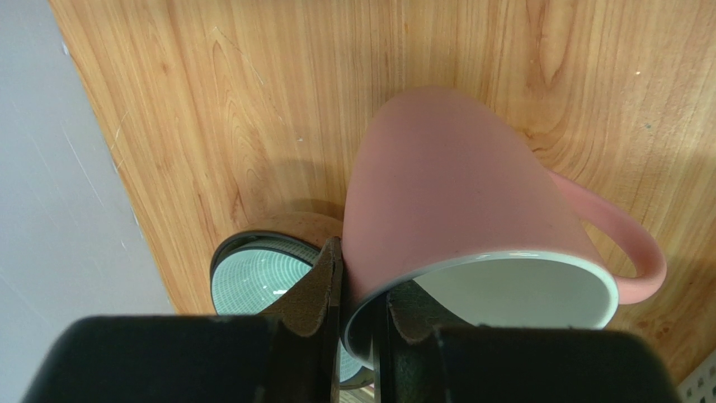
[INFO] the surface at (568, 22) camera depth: 0.160 m
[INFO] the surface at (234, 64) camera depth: 0.233 m
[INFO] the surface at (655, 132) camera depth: 0.167 m
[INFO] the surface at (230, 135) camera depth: 0.263 m
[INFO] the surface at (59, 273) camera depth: 0.300 m
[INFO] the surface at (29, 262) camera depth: 0.280 m
